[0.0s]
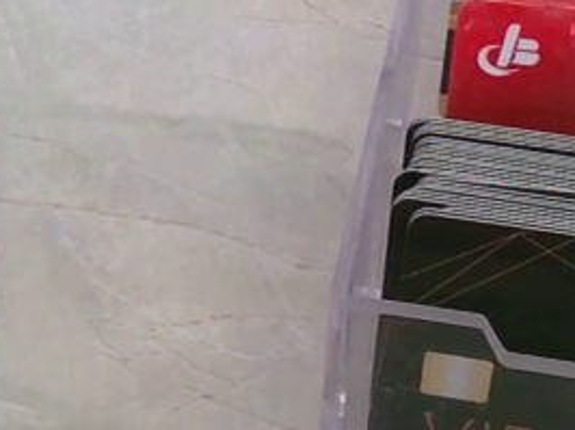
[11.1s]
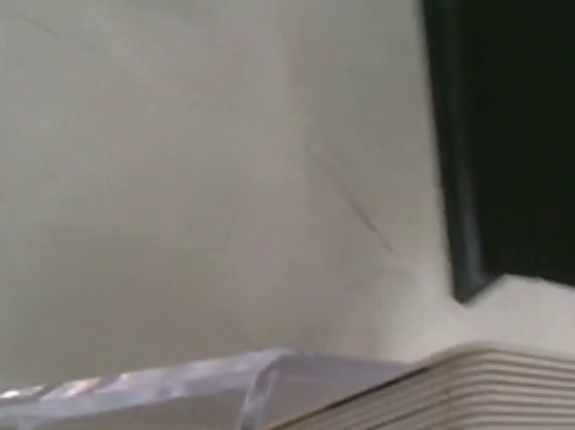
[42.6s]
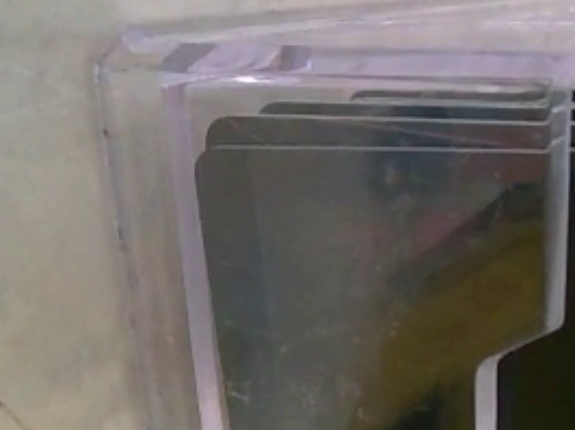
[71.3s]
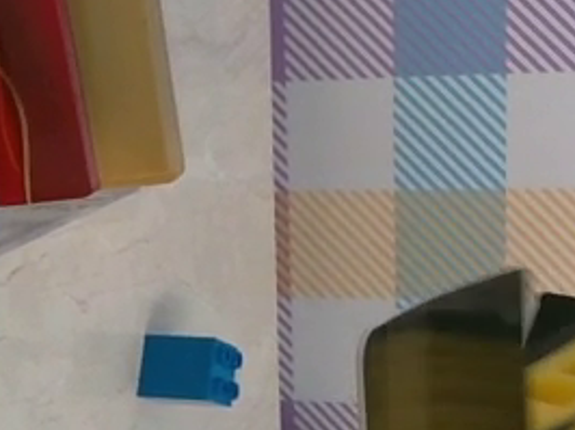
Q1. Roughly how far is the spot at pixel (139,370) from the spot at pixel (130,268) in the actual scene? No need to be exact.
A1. 5 centimeters

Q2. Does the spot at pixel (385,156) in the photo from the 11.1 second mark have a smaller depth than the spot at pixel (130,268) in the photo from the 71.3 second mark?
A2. yes

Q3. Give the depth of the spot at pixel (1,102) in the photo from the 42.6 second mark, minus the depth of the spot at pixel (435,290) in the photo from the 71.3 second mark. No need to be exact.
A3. -58 centimeters

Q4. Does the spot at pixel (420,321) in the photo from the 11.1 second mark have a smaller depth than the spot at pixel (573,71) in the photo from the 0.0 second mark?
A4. no

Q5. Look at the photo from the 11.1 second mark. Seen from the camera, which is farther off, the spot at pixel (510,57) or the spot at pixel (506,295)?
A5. the spot at pixel (506,295)

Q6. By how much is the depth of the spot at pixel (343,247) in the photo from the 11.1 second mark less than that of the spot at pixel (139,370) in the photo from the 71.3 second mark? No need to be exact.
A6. 26 centimeters

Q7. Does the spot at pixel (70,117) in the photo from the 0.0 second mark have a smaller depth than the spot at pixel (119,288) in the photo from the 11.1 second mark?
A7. no

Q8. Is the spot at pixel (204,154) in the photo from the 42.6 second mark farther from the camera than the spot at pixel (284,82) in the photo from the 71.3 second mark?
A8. no

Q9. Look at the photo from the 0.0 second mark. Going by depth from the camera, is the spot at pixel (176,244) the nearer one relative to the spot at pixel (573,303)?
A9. no

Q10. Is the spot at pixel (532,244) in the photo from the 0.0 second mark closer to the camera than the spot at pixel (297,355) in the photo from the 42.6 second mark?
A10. no

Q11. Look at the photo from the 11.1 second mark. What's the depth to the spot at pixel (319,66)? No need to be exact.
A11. 16 centimeters

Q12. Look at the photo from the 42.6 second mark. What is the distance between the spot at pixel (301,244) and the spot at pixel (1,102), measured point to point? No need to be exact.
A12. 3 centimeters

